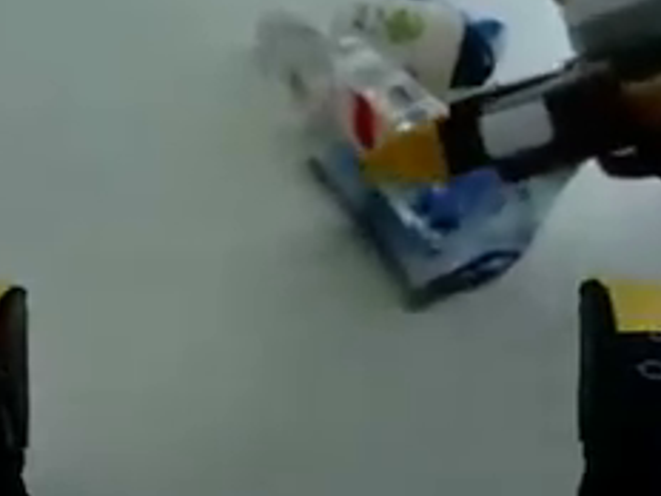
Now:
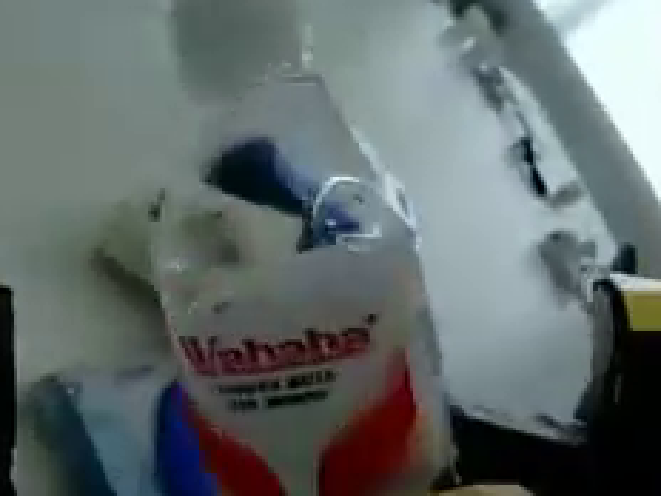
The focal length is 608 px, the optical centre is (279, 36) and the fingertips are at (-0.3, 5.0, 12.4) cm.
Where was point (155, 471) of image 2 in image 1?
[419, 211]
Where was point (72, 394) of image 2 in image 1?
[327, 167]
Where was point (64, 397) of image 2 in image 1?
[321, 170]
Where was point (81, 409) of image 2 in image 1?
[341, 173]
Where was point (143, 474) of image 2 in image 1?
[413, 210]
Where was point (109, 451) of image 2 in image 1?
[391, 193]
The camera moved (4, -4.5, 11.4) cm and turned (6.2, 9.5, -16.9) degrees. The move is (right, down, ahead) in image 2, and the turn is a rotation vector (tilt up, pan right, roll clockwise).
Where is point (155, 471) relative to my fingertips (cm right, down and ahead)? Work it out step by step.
Same point in image 1: (419, 211)
Lens distortion: too large to triangulate
Depth by eye ≈ 20.9 cm
Right of the camera ≈ -5.4 cm
Down from the camera ≈ 18.8 cm
Offset = (right, down, depth) − fingertips = (-5.4, 18.8, 20.9) − (-0.3, 5.0, 12.4) = (-5.1, 13.8, 8.5) cm
Would closing now pinch that exact spot? no
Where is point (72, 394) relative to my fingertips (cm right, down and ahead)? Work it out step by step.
Same point in image 1: (327, 167)
Lens distortion: too large to triangulate
Depth by eye ≈ 19.9 cm
Right of the camera ≈ -8.2 cm
Down from the camera ≈ 14.1 cm
Offset = (right, down, depth) − fingertips = (-8.2, 14.1, 19.9) − (-0.3, 5.0, 12.4) = (-7.9, 9.1, 7.5) cm
Would closing now pinch that exact spot? no
